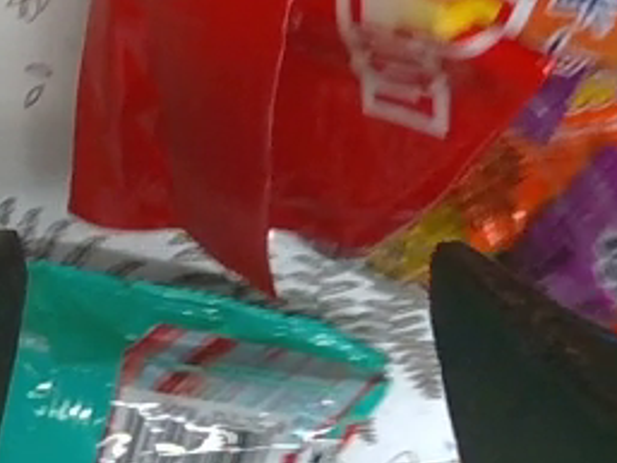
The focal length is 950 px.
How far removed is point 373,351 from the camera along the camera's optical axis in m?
0.210

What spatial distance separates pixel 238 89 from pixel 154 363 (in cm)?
8.1

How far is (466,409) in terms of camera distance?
129 millimetres

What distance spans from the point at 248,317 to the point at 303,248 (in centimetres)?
1.9

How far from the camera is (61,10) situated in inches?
6.93

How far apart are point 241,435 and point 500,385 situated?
3.63 inches

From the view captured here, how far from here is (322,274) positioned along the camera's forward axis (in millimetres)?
208

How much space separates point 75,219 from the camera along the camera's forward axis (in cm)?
19.5

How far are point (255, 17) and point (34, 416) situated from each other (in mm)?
103

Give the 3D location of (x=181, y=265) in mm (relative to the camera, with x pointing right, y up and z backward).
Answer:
(-28, -7, -204)

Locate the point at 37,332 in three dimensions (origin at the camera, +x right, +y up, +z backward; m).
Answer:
(-0.053, -0.020, -0.183)

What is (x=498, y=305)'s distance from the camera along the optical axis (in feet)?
0.378

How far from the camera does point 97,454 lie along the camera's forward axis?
189 mm

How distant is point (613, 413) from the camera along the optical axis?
84 millimetres

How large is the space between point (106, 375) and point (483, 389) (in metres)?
0.090

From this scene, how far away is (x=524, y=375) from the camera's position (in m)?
0.105

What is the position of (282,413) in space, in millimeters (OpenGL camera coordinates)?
(-6, -37, -197)
